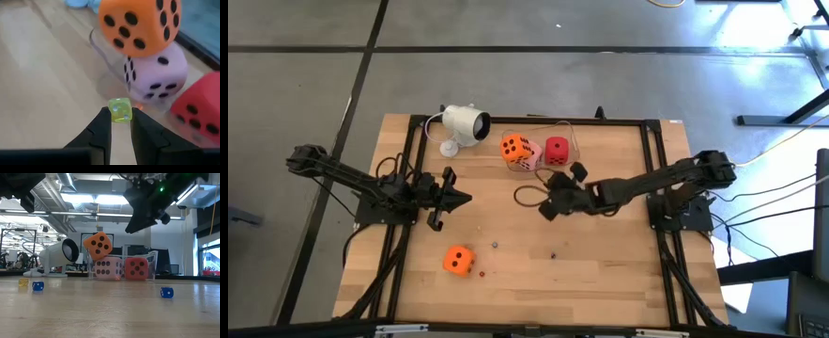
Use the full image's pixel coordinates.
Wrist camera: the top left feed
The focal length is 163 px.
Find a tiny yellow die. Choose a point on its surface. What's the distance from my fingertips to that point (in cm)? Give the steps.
Where the fingertips would meet: at (122, 115), depth ≈ 10.9 cm
Tiny yellow die: at (120, 109), depth ≈ 10.4 cm
Ahead = object depth - fingertip depth = 10.4 - 10.9 = -0.5 cm
Right of the fingertips ≈ -0.2 cm
Down from the fingertips ≈ -0.4 cm
Distance = √(ahead² + right² + down²) = √((-0.5)² + (-0.2)² + (-0.4)²) = 0.7 cm
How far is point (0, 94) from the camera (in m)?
0.263
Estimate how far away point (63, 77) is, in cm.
29.6
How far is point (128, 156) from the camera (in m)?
0.231
